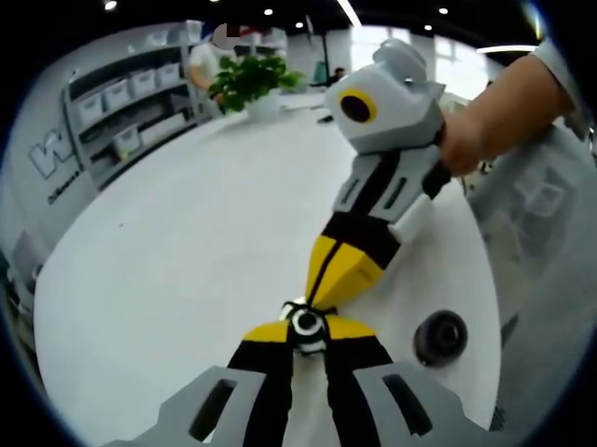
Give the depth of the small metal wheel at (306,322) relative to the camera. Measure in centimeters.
I'd estimate 12.5 centimeters.
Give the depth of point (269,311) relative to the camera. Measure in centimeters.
I'd estimate 14.8 centimeters.
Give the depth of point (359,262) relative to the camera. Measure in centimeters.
I'd estimate 10.7 centimeters.
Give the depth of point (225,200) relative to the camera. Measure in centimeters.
I'd estimate 27.6 centimeters.
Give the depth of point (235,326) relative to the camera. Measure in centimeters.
I'd estimate 13.9 centimeters.
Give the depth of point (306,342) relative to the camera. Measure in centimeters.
I'd estimate 11.4 centimeters.
